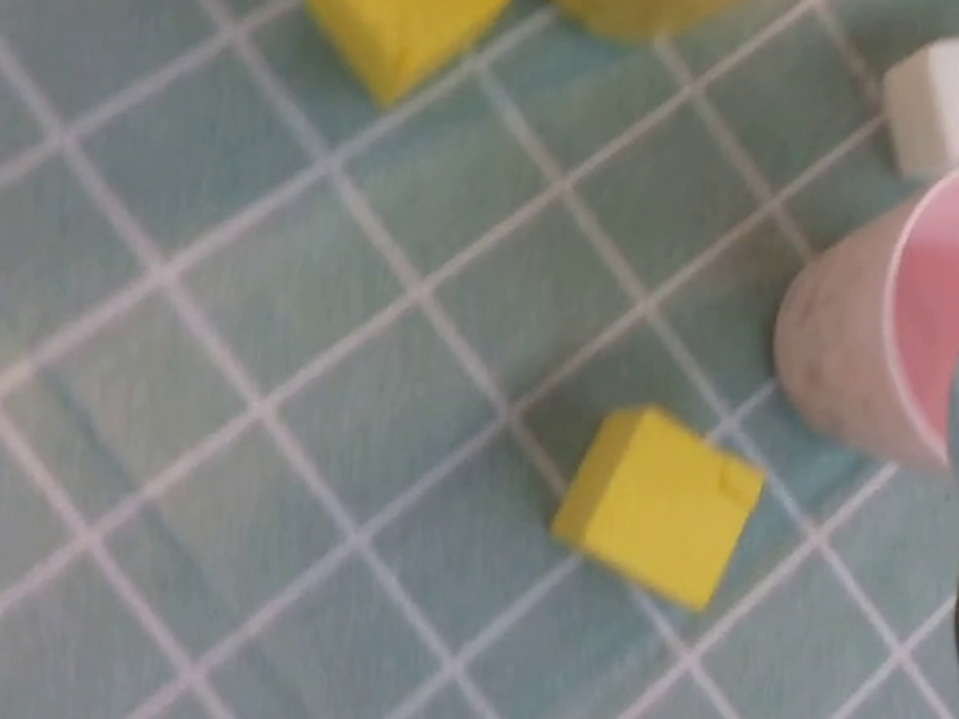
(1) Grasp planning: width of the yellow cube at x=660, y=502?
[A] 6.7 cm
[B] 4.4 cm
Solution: [B]
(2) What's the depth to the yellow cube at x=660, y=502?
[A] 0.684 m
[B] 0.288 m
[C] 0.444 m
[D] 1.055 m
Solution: [B]
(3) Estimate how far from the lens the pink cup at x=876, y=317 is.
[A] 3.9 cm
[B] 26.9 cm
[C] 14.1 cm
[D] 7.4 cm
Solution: [B]
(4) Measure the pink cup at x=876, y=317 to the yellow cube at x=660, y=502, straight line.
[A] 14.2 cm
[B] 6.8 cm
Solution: [B]
